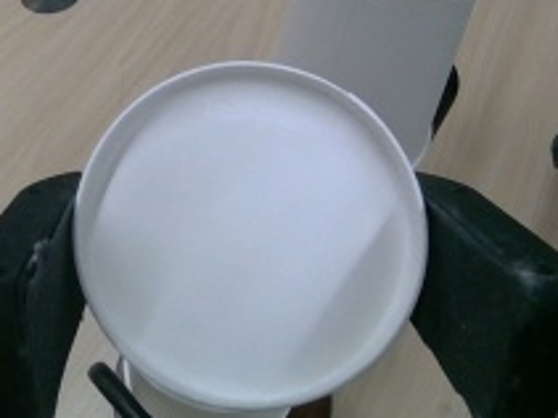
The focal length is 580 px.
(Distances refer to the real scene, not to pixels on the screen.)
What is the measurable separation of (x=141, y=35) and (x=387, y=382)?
0.923 feet

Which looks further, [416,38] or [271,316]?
[416,38]

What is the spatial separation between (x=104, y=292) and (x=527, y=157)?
14.13 inches

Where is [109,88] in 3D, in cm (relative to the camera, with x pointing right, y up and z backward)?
(-11.6, 8.3, -37.9)

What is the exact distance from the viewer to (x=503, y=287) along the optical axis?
7.6 cm

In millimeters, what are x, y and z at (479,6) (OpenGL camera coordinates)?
(150, 154, -454)

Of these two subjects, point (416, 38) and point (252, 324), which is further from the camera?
point (416, 38)

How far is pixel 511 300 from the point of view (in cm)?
7.5

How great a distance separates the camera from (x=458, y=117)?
1.309 feet

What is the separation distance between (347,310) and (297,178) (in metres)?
0.021

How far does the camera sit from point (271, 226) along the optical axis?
8.8cm

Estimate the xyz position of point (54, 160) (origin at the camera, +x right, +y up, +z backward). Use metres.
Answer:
(-0.143, 0.031, -0.347)

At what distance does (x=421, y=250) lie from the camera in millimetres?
88

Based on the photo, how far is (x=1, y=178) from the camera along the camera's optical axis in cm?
33.6

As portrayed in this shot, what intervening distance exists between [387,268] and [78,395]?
0.245 m

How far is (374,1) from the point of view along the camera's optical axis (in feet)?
0.545

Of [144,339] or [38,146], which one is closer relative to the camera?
[144,339]

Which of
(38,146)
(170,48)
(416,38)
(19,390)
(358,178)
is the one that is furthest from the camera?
(170,48)

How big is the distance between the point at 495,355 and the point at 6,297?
0.061 m

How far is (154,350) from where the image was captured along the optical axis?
83mm

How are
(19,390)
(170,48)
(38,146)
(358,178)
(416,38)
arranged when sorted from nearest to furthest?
(19,390) < (358,178) < (416,38) < (38,146) < (170,48)

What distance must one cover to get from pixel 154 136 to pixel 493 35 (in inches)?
16.16

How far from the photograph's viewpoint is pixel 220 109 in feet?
0.291
